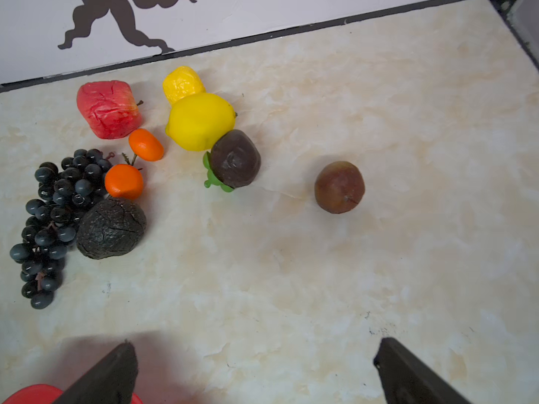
[request] Could you estimate how far the brown pear is from the fingertips of the gripper? Use a full sentence.
[reply] From the fingertips, the distance to the brown pear comes to 18.8 centimeters.
[request] Find the depth of the avocado. Tell me briefly.
[reply] The scene depth at the avocado is 25.8 centimeters.
[request] left or right of the gripper, the avocado? Use a full sentence.
[reply] Relative to the end effector, the avocado falls on the left.
